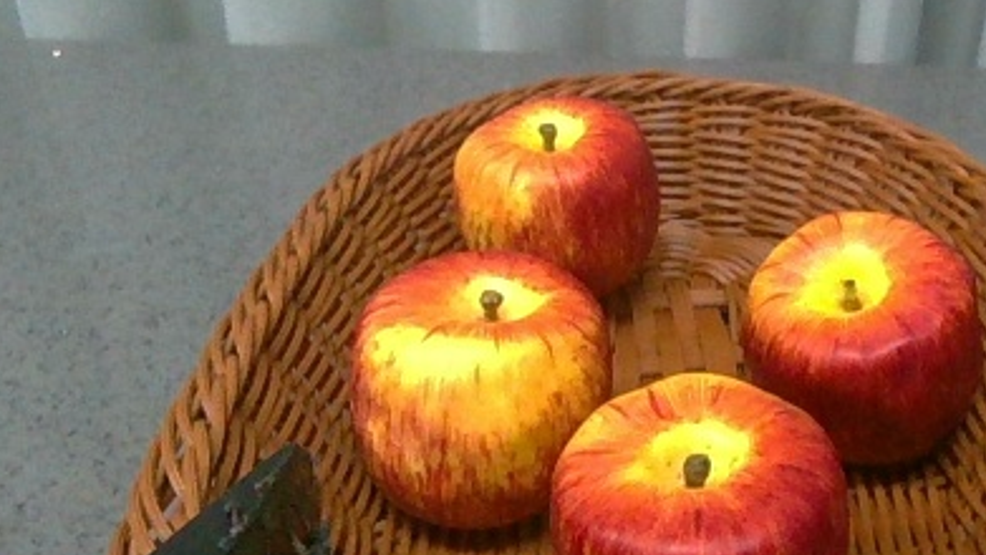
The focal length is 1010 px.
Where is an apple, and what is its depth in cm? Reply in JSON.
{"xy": [697, 508], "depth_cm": 20.2}
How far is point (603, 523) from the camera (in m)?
0.20
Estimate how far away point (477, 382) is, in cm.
24.2
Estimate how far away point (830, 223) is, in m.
0.30
